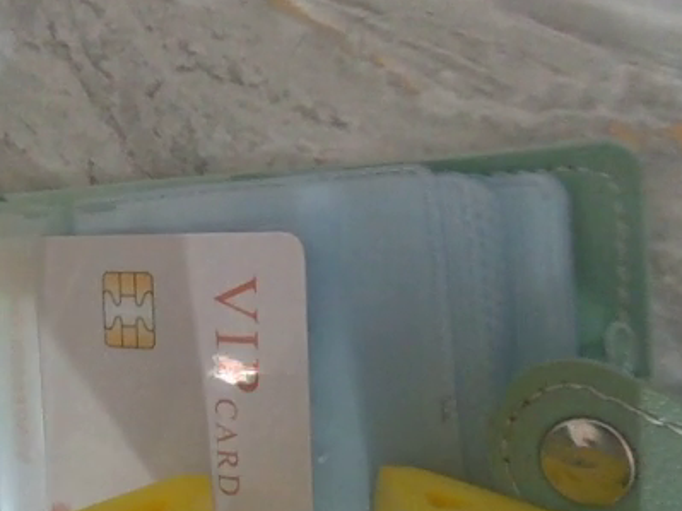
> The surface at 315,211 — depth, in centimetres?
About 9.5cm
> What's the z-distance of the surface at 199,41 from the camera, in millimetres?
About 108mm
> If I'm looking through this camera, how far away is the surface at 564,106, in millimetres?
About 96mm
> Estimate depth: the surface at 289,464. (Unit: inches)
About 3.7in
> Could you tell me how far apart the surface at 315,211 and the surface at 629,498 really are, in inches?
About 2.2in
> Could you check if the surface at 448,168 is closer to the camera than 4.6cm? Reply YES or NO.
NO
